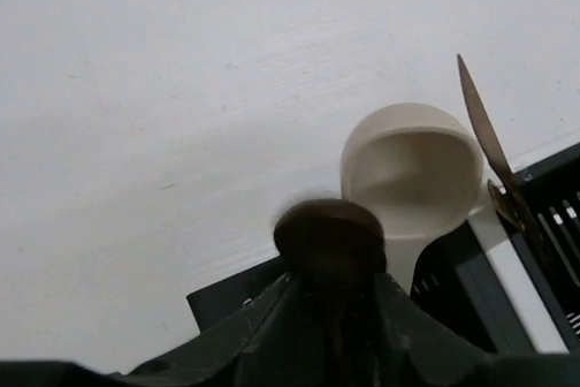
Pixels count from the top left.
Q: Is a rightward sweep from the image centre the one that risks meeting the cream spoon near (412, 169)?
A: Yes.
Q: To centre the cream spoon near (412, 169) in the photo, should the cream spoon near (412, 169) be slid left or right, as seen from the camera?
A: Left.
